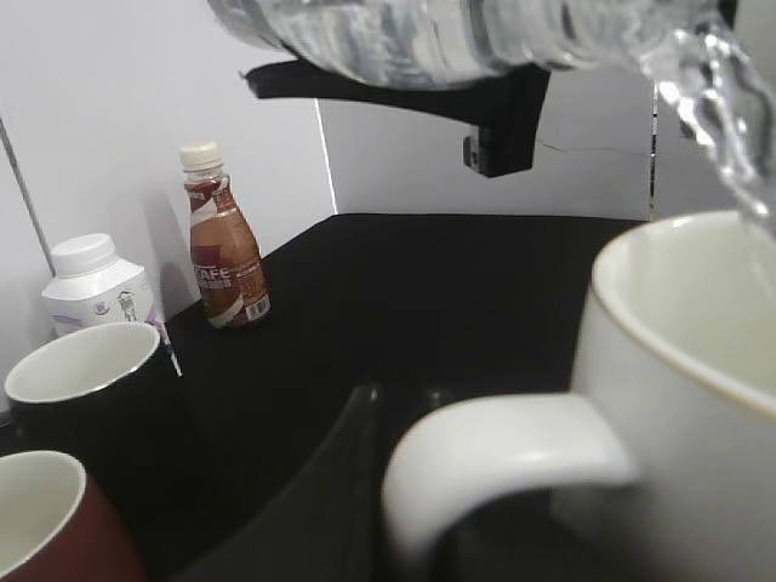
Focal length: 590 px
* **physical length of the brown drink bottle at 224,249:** 155 millimetres
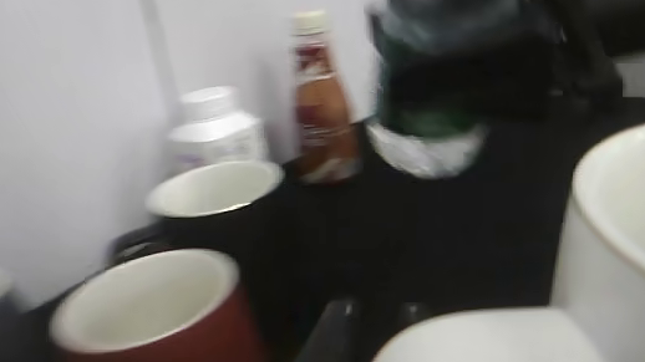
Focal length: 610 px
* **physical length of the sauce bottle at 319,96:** 162 millimetres
